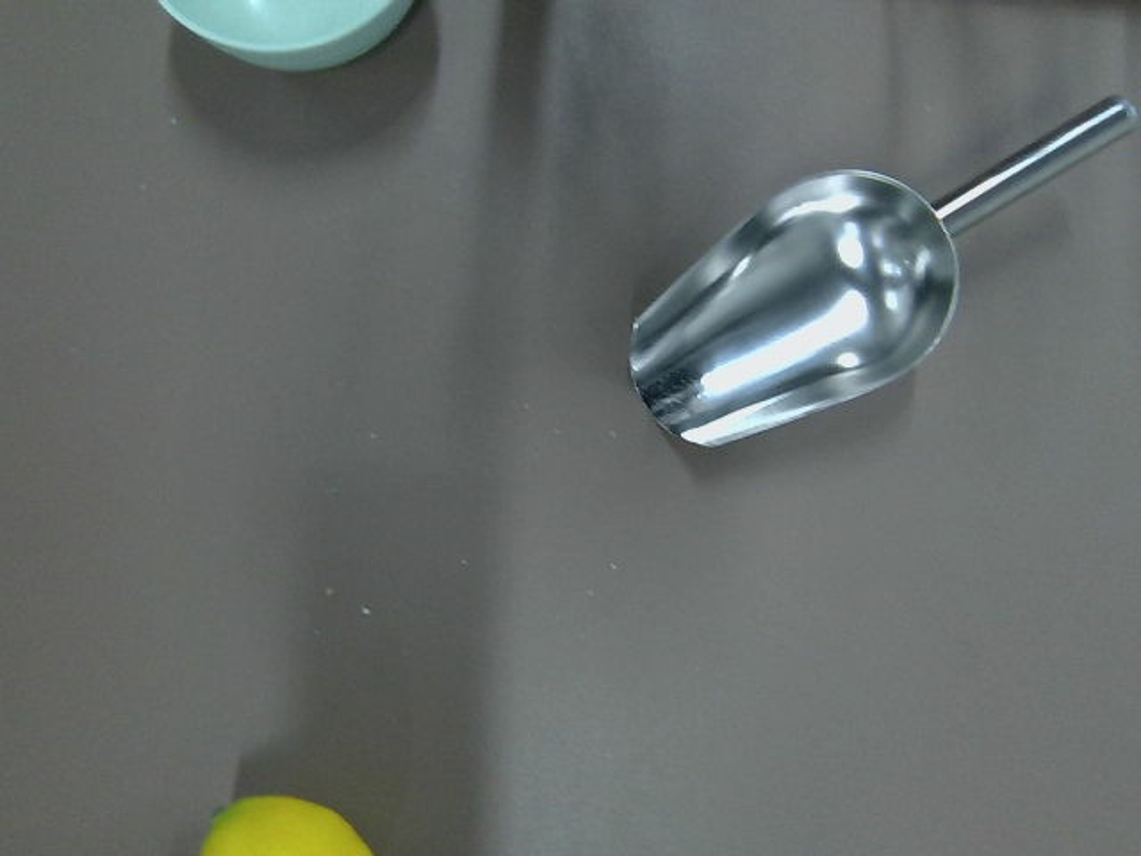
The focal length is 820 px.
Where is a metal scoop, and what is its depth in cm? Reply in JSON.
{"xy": [826, 295], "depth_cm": 36.8}
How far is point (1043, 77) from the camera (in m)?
0.402
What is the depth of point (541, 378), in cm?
39.2
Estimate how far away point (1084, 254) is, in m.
0.394
